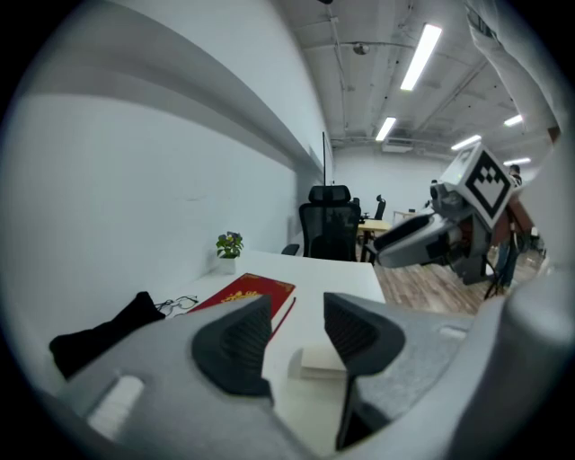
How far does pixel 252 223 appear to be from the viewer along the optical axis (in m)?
0.71

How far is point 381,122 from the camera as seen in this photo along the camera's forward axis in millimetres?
2340

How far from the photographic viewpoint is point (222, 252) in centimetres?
44.9

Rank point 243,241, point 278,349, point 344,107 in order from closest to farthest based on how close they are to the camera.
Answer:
point 278,349
point 243,241
point 344,107

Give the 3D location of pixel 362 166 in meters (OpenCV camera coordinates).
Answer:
(2.193, -1.938, 3.674)

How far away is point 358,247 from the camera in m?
2.59

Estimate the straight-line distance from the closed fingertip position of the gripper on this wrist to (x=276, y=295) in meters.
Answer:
0.21

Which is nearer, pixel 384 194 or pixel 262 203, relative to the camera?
pixel 262 203

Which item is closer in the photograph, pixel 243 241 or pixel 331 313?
pixel 331 313

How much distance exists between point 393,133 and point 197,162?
460.0 centimetres

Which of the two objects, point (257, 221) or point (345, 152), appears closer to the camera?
point (257, 221)

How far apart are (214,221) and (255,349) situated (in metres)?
0.51

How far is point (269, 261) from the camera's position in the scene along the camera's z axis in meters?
0.57

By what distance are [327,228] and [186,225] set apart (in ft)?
3.10

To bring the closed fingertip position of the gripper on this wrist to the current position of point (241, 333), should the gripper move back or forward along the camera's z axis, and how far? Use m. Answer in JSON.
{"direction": "back", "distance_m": 0.049}

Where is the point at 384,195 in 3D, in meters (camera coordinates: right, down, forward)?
(2.789, -1.028, 3.549)

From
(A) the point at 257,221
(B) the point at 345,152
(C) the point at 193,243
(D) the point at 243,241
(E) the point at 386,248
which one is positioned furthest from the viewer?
(B) the point at 345,152

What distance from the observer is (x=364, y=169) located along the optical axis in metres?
3.67

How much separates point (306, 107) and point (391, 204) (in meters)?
3.77

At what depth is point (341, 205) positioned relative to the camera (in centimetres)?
104.3

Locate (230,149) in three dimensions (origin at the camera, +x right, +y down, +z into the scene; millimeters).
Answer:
(-263, -348, 510)

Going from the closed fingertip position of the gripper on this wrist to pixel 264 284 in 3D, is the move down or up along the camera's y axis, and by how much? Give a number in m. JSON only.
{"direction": "down", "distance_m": 0.088}

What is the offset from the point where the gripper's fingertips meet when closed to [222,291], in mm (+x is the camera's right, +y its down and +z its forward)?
(-178, 100, 187)

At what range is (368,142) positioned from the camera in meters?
3.50

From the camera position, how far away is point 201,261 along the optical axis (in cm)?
43.4

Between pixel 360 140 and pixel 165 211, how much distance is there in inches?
178.75

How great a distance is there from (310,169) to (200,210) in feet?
5.19
